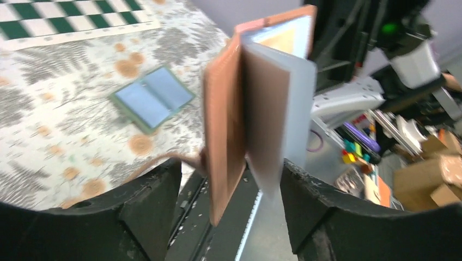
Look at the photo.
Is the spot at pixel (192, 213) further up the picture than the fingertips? Nope.
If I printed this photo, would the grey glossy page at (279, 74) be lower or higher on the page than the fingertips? In the photo, the grey glossy page at (279, 74) appears higher than the fingertips.
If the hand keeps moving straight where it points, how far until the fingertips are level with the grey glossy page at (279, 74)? Something like 1.3 centimetres.
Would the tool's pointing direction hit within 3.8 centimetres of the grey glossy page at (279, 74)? nope
